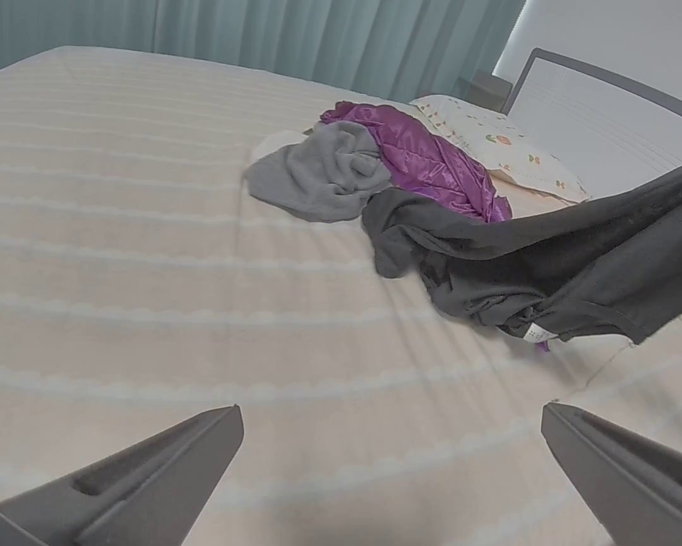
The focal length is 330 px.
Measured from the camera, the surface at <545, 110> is 41 inches away.
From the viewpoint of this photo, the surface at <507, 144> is 32 inches away.
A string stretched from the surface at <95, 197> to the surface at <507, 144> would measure 37 inches.
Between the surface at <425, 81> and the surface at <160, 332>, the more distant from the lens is the surface at <425, 81>.
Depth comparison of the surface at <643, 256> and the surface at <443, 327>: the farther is the surface at <443, 327>.
